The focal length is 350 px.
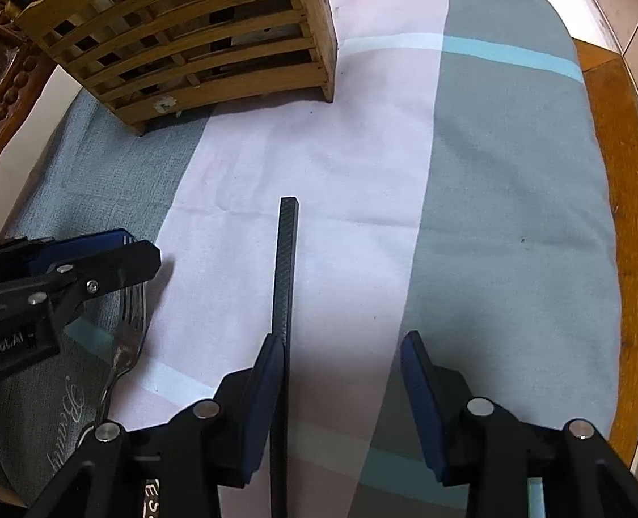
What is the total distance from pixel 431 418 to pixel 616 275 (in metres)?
0.10

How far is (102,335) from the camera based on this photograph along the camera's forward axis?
0.17 meters

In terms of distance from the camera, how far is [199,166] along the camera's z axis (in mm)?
182

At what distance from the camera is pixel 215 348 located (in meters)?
0.14

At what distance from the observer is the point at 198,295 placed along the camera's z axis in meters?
0.16

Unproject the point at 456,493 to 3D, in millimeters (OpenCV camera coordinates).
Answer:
(48, 86, 99)

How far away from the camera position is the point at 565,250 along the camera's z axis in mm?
115

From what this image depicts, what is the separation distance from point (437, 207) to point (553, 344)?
0.239 feet

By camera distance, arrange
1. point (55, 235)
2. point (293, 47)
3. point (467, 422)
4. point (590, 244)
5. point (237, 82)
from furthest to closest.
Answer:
point (55, 235) → point (237, 82) → point (293, 47) → point (590, 244) → point (467, 422)

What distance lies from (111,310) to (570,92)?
0.27m

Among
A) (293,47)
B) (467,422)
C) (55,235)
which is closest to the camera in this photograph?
(467,422)

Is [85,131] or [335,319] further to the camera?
[85,131]

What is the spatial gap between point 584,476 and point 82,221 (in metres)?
0.27

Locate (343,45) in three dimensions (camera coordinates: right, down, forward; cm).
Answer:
(1.3, -13.0, 18.5)

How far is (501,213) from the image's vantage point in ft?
0.42

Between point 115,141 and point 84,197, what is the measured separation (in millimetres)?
47

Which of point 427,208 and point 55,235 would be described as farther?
point 55,235

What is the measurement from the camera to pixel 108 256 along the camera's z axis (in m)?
0.13

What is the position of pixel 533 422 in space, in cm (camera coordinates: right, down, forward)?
(7.7, 6.1, 10.0)

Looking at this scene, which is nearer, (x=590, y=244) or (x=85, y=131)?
(x=590, y=244)

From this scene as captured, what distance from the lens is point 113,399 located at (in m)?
0.15

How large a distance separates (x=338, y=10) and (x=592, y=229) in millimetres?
210

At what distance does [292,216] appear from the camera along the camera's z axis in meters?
0.15
